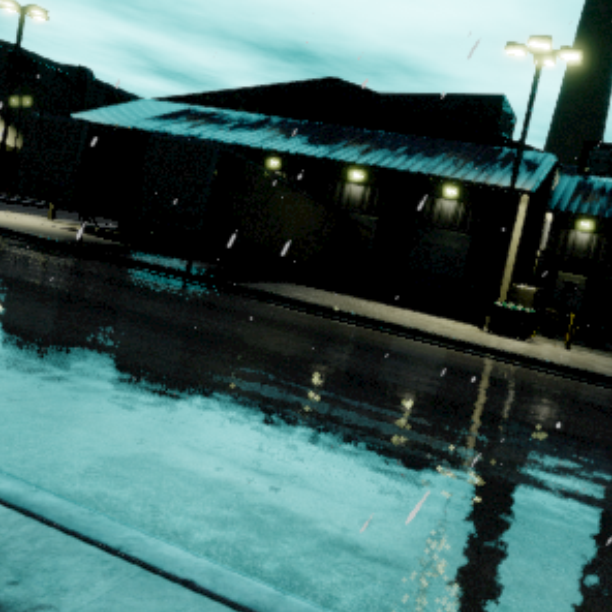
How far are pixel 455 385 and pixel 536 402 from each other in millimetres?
1673

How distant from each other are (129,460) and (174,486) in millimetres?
687

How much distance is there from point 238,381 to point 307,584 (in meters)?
5.71

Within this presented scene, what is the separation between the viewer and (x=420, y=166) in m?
28.0

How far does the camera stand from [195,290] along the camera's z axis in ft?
67.8

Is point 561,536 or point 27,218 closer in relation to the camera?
point 561,536

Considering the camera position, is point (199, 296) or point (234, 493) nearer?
point (234, 493)

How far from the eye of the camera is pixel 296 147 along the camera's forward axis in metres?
30.4

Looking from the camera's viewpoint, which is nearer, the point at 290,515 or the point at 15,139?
the point at 290,515

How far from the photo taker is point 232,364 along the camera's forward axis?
11.5 metres

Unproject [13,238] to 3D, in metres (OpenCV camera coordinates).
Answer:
(-10.89, -2.51, 25.36)

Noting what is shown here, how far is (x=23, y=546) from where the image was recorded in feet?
13.8

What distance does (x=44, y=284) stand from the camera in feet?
53.3

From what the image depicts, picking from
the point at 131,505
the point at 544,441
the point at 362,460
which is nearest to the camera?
the point at 131,505

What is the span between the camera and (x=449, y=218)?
32705 mm

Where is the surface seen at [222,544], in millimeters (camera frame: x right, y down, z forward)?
(-636, 1860, 5203)

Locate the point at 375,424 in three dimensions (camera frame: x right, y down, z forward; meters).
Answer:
(1.01, 1.70, 9.39)

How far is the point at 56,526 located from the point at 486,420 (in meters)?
7.96

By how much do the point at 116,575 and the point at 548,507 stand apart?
5128 millimetres

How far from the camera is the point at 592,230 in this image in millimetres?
35446

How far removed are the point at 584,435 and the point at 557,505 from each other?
13.7ft

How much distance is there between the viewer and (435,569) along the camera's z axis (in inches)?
213

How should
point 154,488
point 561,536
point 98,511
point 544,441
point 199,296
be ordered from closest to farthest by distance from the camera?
point 98,511, point 154,488, point 561,536, point 544,441, point 199,296
